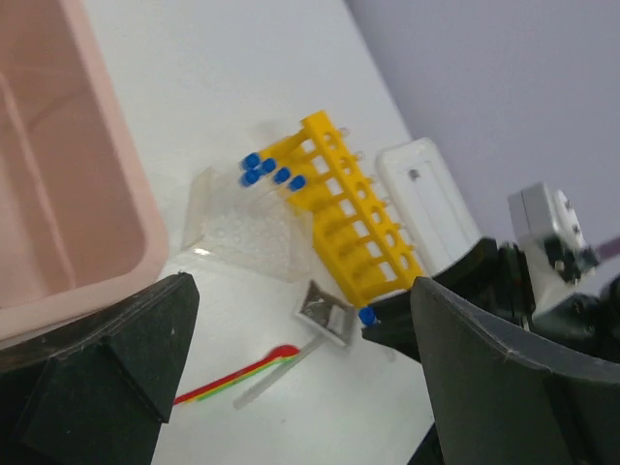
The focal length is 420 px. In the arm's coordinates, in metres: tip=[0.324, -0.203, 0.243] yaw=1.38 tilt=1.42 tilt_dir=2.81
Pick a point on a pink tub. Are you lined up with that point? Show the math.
Pink tub: at (122, 194)
Where the gripper would land if lowered vertically: (97, 369)
Gap right in the picture ≈ -0.043 m (measured in the arm's xy plane; from this camera angle, the point appears right of the landing spot)
Gap up in the picture ≈ 0.068 m
Picture right, in the arm's axes = (cos(yaw), sin(yaw)) = (cos(1.38), sin(1.38)) = (0.190, 0.982)
Picture up, in the arm's axes = (-sin(yaw), cos(yaw)) = (-0.982, 0.190)
Move = gap right · picture right + gap up · picture up = -0.043 · (0.190, 0.982) + 0.068 · (-0.982, 0.190) = (-0.075, -0.029) m
New position = tip + move = (0.324, -0.203) + (-0.075, -0.029) = (0.249, -0.232) m
Distance to move = √((-0.075)² + (-0.029)²) = 0.080 m
Lined up (within 0.02 m)? 0.080 ≥ 0.02, so no
